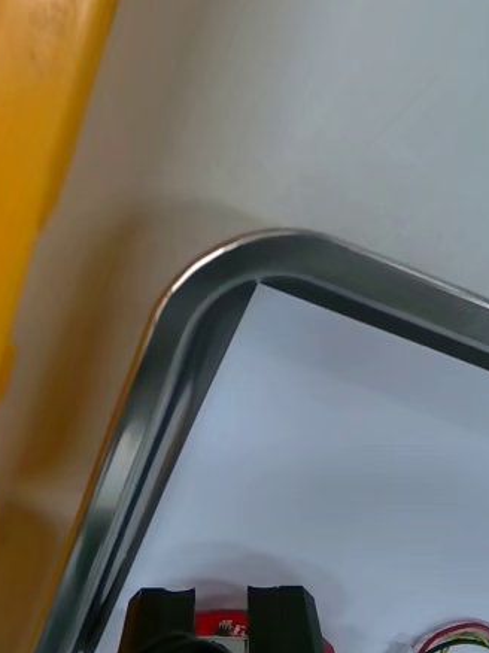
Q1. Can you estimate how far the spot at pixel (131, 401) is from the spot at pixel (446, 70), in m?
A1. 0.134m

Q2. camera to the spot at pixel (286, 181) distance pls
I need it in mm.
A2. 180mm

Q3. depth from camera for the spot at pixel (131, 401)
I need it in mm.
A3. 166mm

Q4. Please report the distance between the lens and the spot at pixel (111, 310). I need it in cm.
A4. 18.6cm

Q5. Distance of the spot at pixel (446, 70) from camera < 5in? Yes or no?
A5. no

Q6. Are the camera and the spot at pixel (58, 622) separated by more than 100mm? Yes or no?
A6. yes

